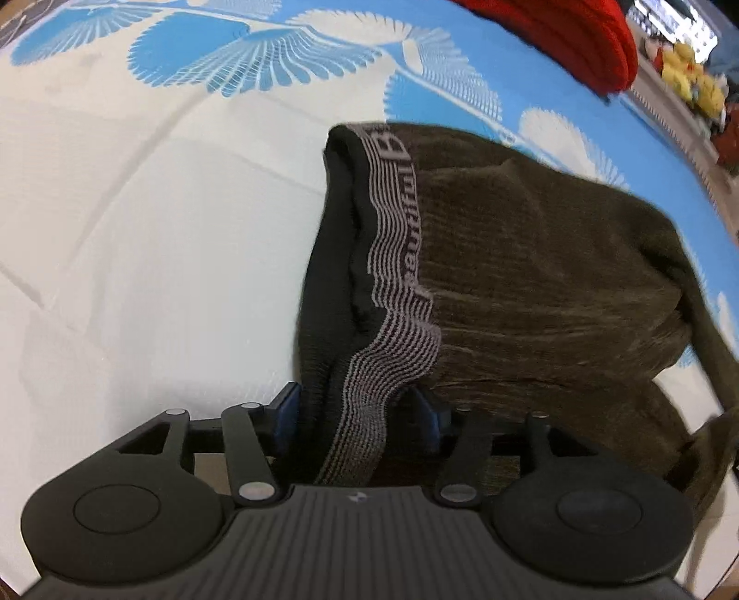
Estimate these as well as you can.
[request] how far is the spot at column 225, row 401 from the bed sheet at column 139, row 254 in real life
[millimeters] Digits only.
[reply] 94
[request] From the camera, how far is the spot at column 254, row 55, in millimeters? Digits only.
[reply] 246
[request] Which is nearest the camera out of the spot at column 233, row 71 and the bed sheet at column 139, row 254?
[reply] bed sheet at column 139, row 254
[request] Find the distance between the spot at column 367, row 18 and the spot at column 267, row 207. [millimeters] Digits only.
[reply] 372
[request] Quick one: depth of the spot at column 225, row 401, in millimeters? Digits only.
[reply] 151
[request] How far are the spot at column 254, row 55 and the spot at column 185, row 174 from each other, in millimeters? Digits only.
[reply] 165
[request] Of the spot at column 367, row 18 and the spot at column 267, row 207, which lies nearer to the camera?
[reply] spot at column 267, row 207
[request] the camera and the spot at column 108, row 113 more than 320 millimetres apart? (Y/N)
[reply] N
